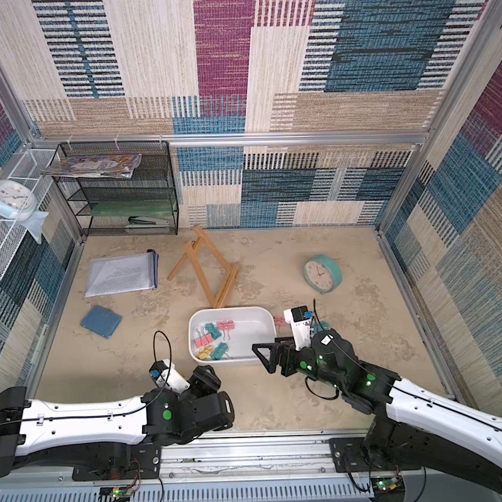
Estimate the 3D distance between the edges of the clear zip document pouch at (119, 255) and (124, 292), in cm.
16.4
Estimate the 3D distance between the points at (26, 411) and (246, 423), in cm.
53.1
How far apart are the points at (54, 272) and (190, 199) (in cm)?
53.6
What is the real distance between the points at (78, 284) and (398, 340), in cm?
103.0
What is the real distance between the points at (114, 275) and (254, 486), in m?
0.740
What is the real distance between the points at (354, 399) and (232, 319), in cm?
45.6
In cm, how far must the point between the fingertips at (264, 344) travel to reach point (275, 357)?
10.1
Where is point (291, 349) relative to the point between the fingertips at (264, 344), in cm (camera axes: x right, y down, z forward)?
4.3, -1.6, -10.2
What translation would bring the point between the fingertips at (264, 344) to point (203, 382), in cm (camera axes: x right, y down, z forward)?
-14.2, 5.8, -9.3
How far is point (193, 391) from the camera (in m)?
0.672
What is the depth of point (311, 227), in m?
1.256
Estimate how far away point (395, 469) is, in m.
0.730
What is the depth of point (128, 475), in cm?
72.5
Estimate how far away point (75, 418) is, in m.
0.469
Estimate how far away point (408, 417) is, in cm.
53.2
